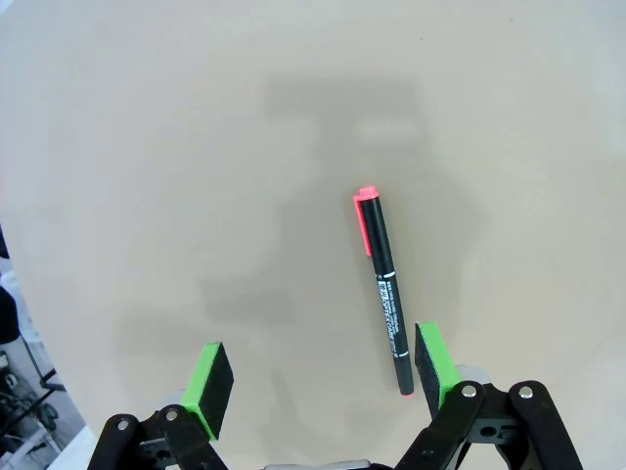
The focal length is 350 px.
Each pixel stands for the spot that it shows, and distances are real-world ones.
Straight-line distance, the spot at 266,323 to the spot at 121,187: 127 mm.
The direct distance between the spot at 216,307 and the spot at 72,101 works out to 176 mm.
Looking at the spot at 216,307 and the spot at 352,149, the camera sits closer to the spot at 352,149.
The spot at 266,323 has a depth from the camera of 214 mm.
Looking through the camera, the spot at 72,101 is about 190 mm away.
The camera sees the spot at 121,187 at a depth of 202 mm.
The depth of the spot at 55,241 is 218 mm.
